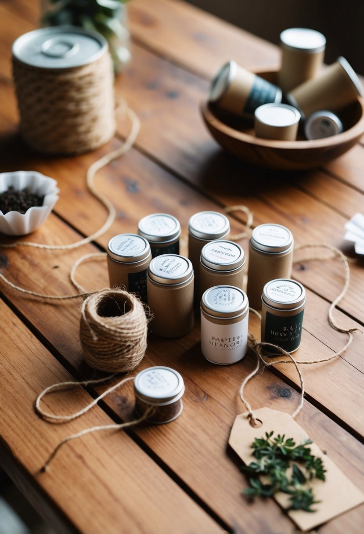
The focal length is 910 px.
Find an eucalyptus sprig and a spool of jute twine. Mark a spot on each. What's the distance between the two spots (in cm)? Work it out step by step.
Eucalyptus sprig: pixel (279, 467), depth ≈ 63.0 cm
Spool of jute twine: pixel (66, 106), depth ≈ 91.4 cm
Gap across the image ≈ 35.3 cm
Depth gap = 91.4 - 63.0 = 28.4 cm
Straight-line distance = √(gap across the image² + depth gap²) = √(35.3² + 28.4²) = 45.3 cm
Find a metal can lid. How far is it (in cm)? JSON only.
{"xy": [59, 47], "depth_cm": 93.2}
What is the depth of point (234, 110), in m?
0.921
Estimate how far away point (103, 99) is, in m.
0.946
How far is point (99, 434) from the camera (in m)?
0.664
